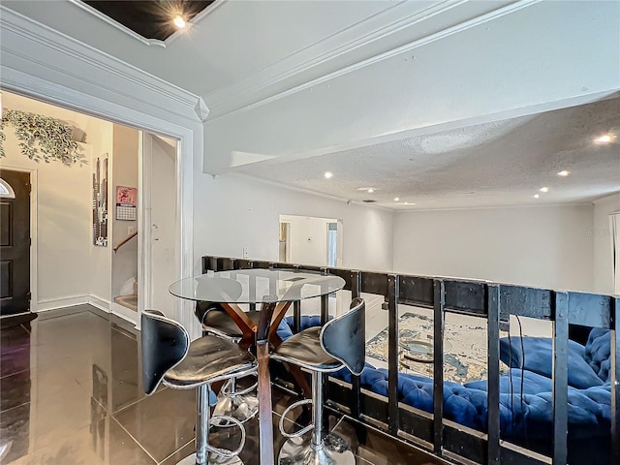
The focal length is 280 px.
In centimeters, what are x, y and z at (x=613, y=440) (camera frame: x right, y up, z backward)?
(124, -85, -113)

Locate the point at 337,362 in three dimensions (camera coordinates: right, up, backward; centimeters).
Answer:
(13, -64, -136)

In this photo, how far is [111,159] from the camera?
164 inches

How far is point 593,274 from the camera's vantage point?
5.07 metres

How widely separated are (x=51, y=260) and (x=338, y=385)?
16.4ft

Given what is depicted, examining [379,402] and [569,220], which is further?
[569,220]

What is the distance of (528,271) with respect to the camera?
19.6 feet

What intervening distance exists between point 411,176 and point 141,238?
338cm

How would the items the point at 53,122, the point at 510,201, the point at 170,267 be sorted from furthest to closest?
the point at 510,201 > the point at 53,122 > the point at 170,267

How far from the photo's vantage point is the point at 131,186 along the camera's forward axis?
422cm

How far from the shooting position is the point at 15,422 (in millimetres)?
1798

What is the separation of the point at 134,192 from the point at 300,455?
425cm

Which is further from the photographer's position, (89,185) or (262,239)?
(89,185)

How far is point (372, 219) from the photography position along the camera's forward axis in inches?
255

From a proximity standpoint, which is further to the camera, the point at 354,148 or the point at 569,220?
the point at 569,220

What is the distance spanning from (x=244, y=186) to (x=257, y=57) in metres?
1.50

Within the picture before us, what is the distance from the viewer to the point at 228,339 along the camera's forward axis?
5.59ft

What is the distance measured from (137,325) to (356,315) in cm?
344

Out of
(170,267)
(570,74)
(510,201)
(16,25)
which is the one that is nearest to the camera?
(570,74)

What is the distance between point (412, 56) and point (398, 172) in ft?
5.00

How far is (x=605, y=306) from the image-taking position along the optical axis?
1.13 m

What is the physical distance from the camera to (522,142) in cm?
190

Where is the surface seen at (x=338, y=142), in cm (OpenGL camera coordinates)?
(18, 58, -179)
